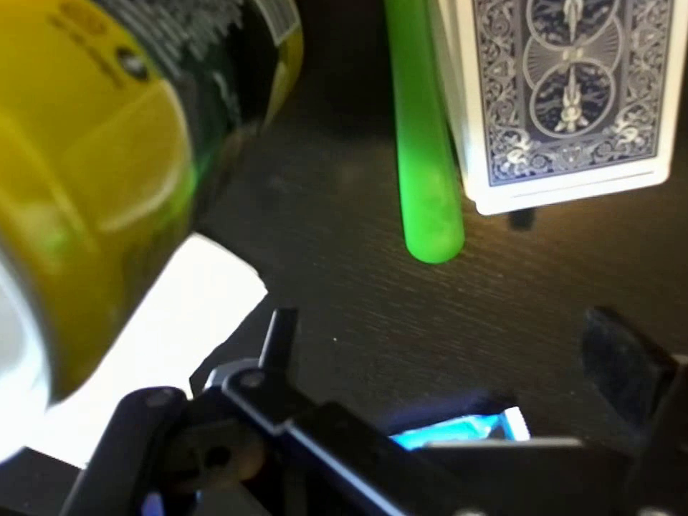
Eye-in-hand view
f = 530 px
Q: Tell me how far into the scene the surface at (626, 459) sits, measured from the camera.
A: Approximately 0.091 metres
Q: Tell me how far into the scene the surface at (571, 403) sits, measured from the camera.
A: Approximately 0.248 metres
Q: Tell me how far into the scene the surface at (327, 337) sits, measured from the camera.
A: Approximately 0.240 metres
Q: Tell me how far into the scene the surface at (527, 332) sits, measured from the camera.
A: Approximately 0.228 metres
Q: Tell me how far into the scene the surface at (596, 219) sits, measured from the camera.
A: Approximately 0.196 metres
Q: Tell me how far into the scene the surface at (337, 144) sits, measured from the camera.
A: Approximately 0.189 metres
